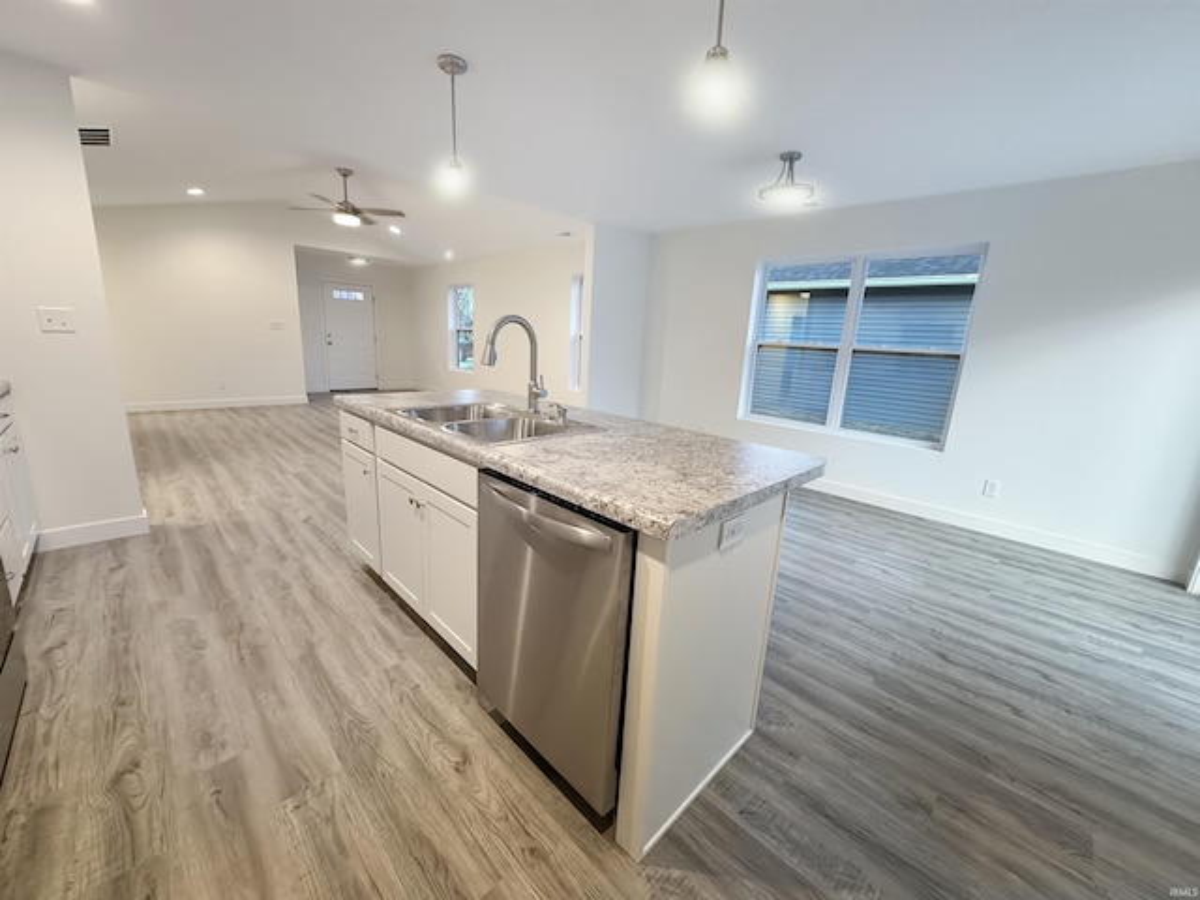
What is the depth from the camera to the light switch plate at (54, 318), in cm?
246.9
